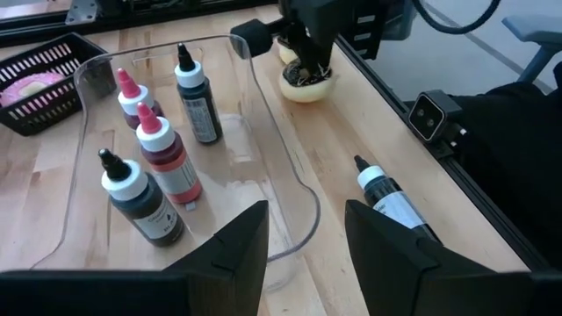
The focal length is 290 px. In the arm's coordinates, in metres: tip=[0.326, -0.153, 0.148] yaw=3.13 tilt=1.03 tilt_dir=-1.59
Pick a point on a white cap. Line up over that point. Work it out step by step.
White cap: at (126, 189)
Going straight down, the gripper lands at: (297, 307)
Gap right in the picture ≈ -0.121 m
Gap up in the picture ≈ 0.056 m
Picture right, in the arm's axes = (cos(yaw), sin(yaw)) = (cos(3.13), sin(3.13)) = (-1.000, 0.012)
Picture up, in the arm's axes = (-sin(yaw), cos(yaw)) = (-0.012, -1.000)
Move = gap right × picture right + gap up × picture up = -0.121 × (-1.000, 0.012) + 0.056 × (-0.012, -1.000) = (0.120, -0.057) m
Goal = tip + move = (0.326, -0.153) + (0.120, -0.057) = (0.446, -0.210) m
Distance to move = √(0.120² + (-0.057)²) = 0.133 m
Already lined up (within 0.02 m)? 0.133 ≥ 0.02, so no
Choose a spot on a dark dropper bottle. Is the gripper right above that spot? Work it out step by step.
Dark dropper bottle: at (387, 198)
Going straight down, the gripper lands at: (297, 307)
Gap right in the picture ≈ 0.087 m
Gap up in the picture ≈ 0.085 m
Picture right, in the arm's axes = (cos(yaw), sin(yaw)) = (cos(3.13), sin(3.13)) = (-1.000, 0.012)
Picture up, in the arm's axes = (-sin(yaw), cos(yaw)) = (-0.012, -1.000)
Move = gap right × picture right + gap up × picture up = 0.087 × (-1.000, 0.012) + 0.085 × (-0.012, -1.000) = (-0.088, -0.084) m
Goal = tip + move = (0.326, -0.153) + (-0.088, -0.084) = (0.238, -0.237) m
Distance to move = √((-0.088)² + (-0.084)²) = 0.122 m
Lined up (within 0.02 m)? 0.122 ≥ 0.02, so no
